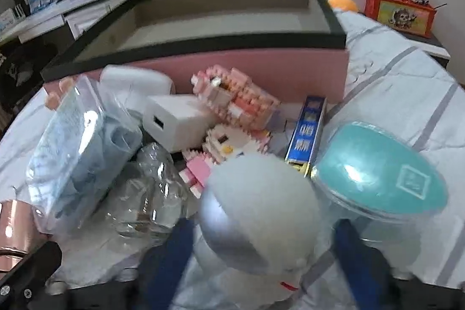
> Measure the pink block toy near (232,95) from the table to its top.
0.044m
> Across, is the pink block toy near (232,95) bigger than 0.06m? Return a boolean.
false
